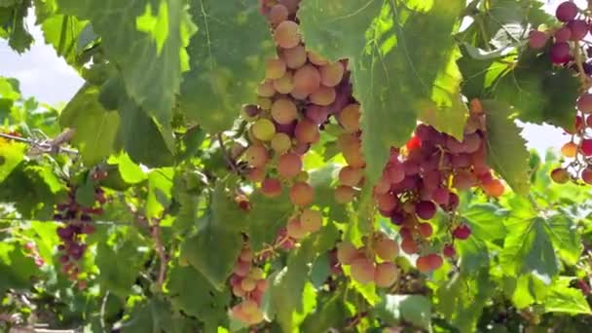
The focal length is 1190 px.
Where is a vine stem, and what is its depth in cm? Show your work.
Location: (227, 155)
Endpoints: (217, 134), (237, 173)
Size in pixels = sqrt((237 - 217)**2 + (173 - 134)**2) = 44 px
Actual size ~ 4.0 cm
Depth = focal length * actual size / size in pixels = 1190 * 4.0 / 44 = 108.2 cm
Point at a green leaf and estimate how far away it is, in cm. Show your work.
Location: (216, 240)
Endpoints: (207, 279), (223, 184)
Size in pixels = sqrt((223 - 207)**2 + (279 - 184)**2) = 96 px
Actual size ~ 8.9 cm
Depth = focal length * actual size / size in pixels = 1190 * 8.9 / 96 = 110.3 cm
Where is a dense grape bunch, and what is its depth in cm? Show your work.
Location: (77, 229)
Endpoints: (68, 277), (94, 171)
Size in pixels = sqrt((94 - 68)**2 + (277 - 171)**2) = 109 px
Actual size ~ 16.3 cm
Depth = focal length * actual size / size in pixels = 1190 * 16.3 / 109 = 178.0 cm
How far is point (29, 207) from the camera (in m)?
1.52
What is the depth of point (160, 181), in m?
1.47
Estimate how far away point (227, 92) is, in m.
0.74
